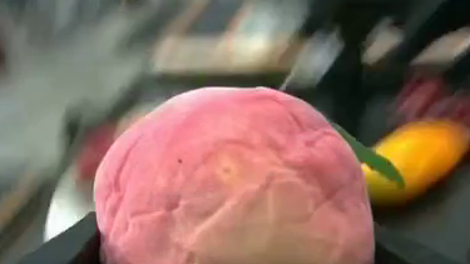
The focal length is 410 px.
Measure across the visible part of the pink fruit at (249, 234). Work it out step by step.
Physical size ≈ 5.9 cm
Edges: (102, 234), (372, 234)
Size in pixels = 372 - 102 = 270 px
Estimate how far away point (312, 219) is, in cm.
8.1
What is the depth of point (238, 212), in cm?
7.9
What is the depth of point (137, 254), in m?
0.083
